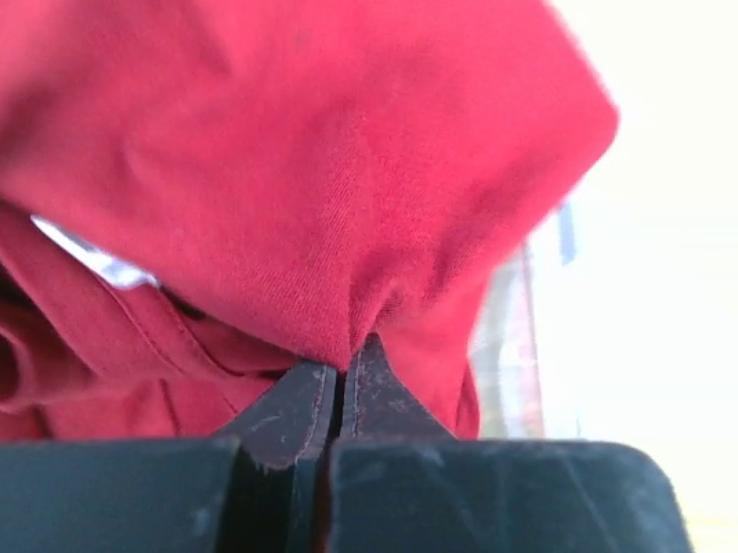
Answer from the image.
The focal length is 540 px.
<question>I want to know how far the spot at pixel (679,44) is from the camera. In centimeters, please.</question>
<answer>It's about 31.4 centimeters away.</answer>
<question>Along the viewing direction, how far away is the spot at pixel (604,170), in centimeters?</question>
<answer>The camera is 32.1 centimeters from the spot at pixel (604,170).</answer>
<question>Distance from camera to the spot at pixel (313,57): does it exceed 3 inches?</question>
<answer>yes</answer>
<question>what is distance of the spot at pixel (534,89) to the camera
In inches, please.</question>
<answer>6.5 inches or so.</answer>
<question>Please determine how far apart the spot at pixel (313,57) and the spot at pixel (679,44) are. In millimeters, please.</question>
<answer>Just about 267 millimeters.</answer>
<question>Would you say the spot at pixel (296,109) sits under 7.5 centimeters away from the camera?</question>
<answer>no</answer>
